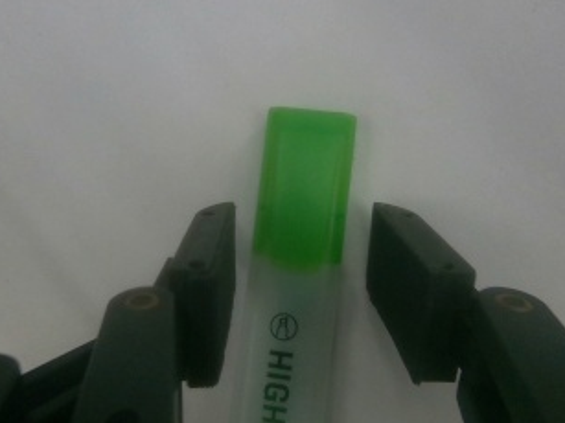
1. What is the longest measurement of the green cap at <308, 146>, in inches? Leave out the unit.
1.8
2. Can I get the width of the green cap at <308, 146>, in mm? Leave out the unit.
25
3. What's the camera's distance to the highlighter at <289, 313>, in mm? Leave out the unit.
99
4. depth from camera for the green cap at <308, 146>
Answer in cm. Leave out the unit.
11.2
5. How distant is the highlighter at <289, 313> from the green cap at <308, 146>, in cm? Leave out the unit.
4.6
